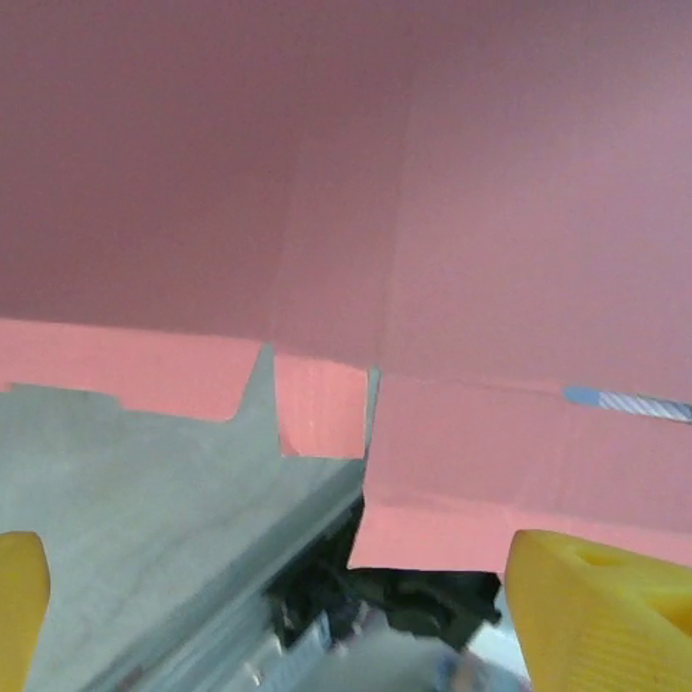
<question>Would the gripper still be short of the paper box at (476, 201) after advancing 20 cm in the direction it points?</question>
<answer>No.</answer>
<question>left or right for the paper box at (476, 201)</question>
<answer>Right.</answer>
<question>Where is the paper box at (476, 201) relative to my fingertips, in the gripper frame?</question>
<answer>5.2 cm right / 4.3 cm up / 7.8 cm forward.</answer>
